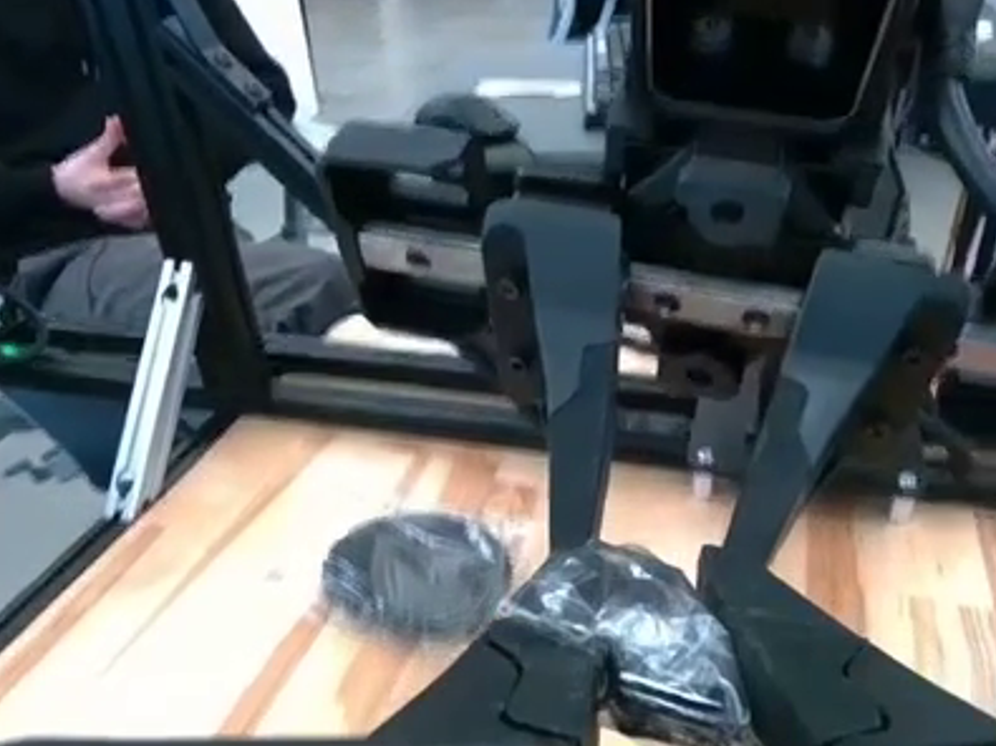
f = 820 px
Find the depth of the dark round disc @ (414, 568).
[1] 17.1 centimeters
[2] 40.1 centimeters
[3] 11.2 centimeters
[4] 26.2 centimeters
[2]
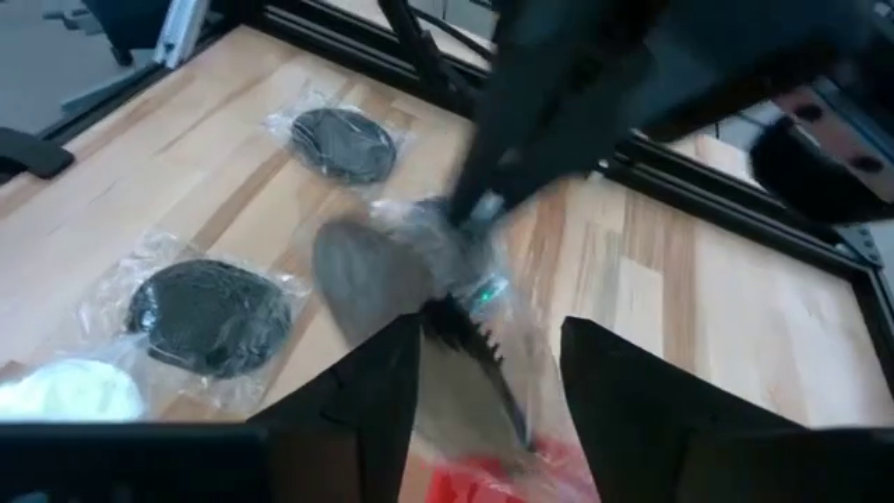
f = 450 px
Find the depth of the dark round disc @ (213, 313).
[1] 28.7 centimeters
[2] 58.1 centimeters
[1]
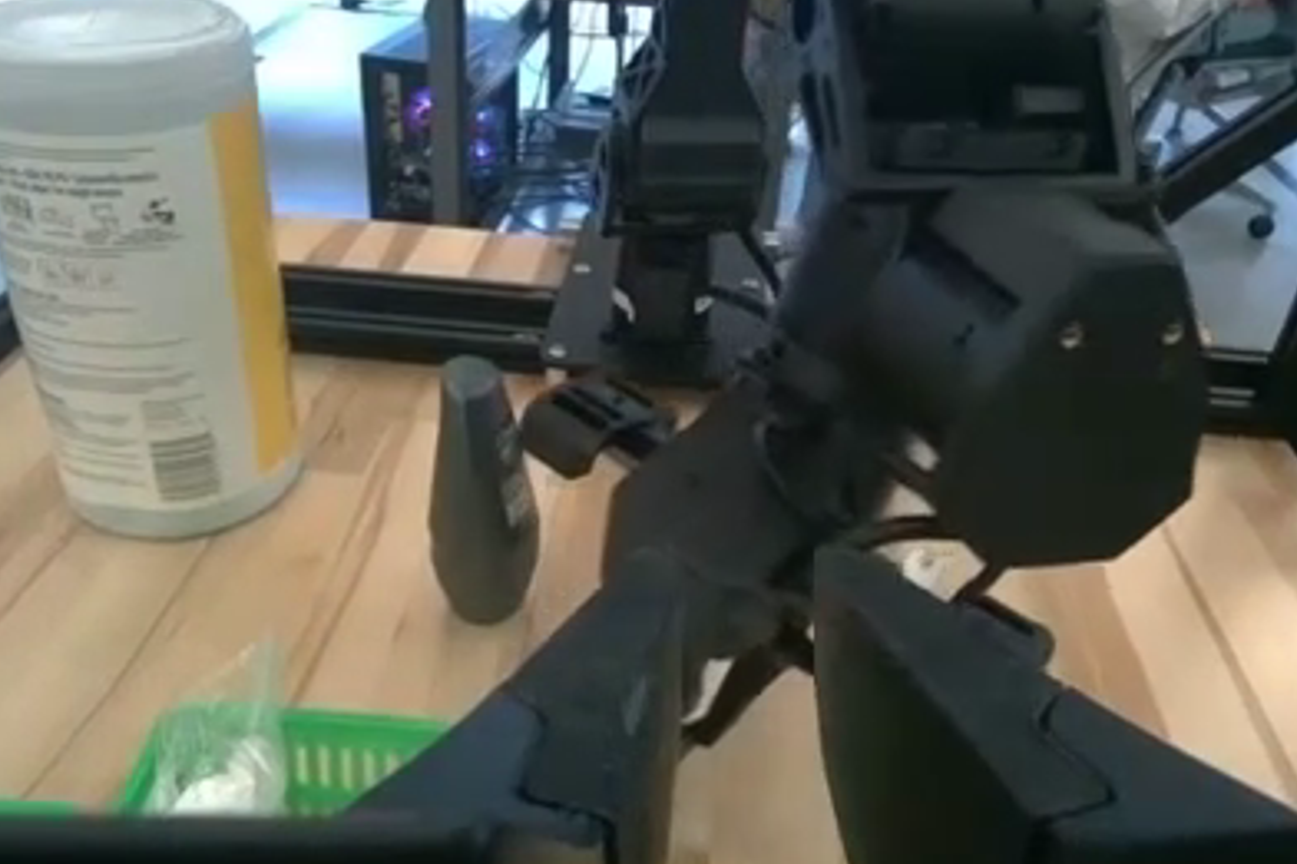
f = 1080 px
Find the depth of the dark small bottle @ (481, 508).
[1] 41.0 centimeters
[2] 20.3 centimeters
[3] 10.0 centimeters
[1]
